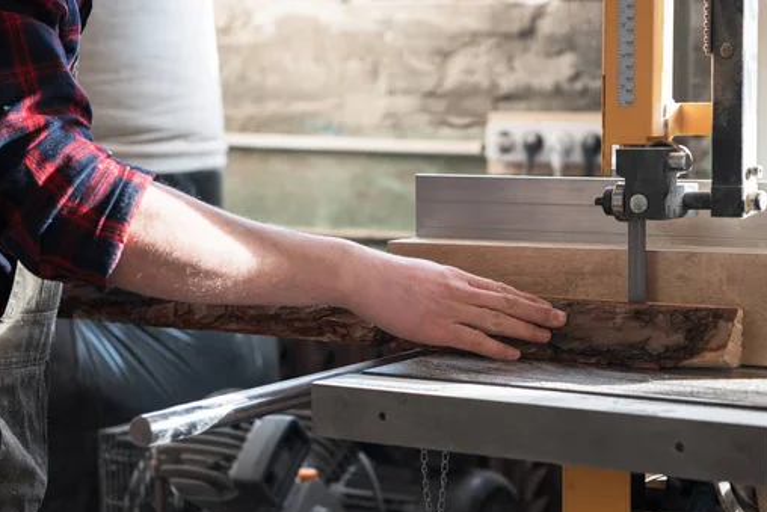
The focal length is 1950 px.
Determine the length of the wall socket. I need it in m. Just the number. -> 0.25
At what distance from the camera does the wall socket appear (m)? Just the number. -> 4.30
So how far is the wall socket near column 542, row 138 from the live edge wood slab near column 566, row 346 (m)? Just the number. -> 2.26
